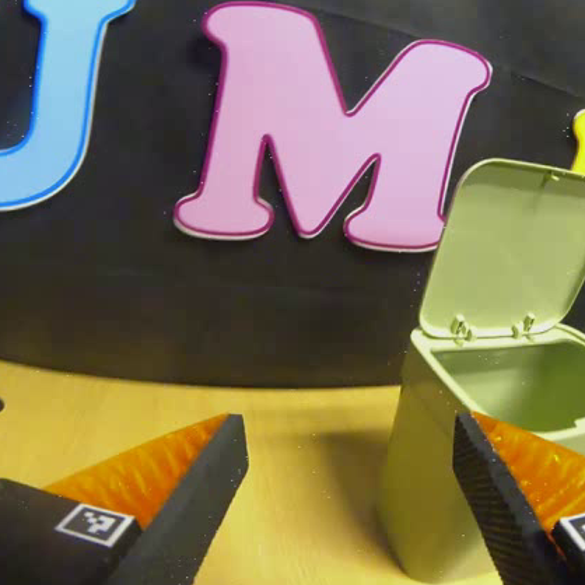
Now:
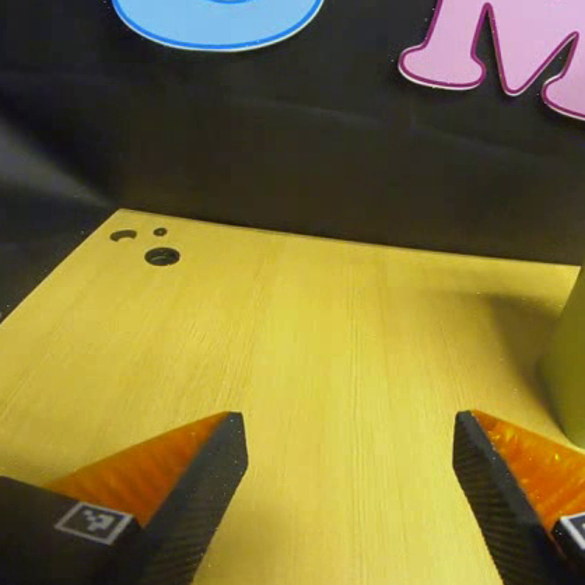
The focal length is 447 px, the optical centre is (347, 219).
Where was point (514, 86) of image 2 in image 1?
[308, 227]
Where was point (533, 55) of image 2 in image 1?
[328, 188]
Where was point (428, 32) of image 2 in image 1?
[202, 177]
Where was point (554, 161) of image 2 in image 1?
[371, 296]
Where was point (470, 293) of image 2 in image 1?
[299, 437]
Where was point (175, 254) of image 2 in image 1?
[0, 402]
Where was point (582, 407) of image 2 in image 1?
[415, 567]
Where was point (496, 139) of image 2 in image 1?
[298, 282]
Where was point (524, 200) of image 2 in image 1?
[344, 337]
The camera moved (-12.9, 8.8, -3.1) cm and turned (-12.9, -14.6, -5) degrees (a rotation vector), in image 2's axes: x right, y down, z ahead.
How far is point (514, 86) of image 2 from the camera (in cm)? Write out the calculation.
Same point in image 1: (308, 227)
Lens distortion: too large to triangulate
Depth by eye ≈ 54.0 cm
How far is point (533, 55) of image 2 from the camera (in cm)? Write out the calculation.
Same point in image 1: (328, 188)
Lens distortion: too large to triangulate
Depth by eye ≈ 51.6 cm
